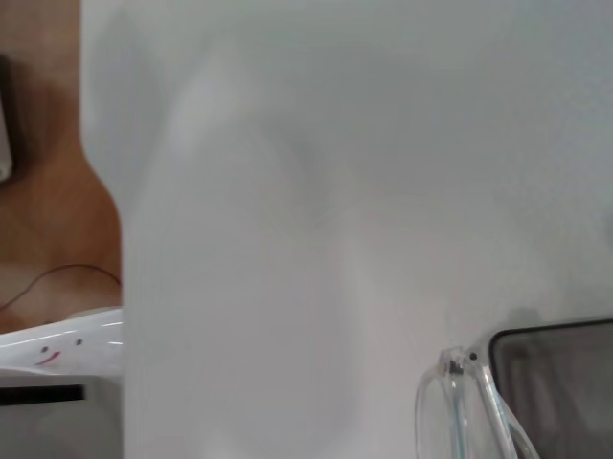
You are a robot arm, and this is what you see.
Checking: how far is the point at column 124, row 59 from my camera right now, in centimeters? 34.8 centimeters.
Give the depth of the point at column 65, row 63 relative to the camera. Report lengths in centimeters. 138.7 centimeters.
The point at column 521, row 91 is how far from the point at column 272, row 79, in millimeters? 132 millimeters.
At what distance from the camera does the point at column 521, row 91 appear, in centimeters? 29.7 centimeters.
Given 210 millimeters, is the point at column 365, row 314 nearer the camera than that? No.
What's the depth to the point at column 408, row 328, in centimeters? 28.1 centimeters.
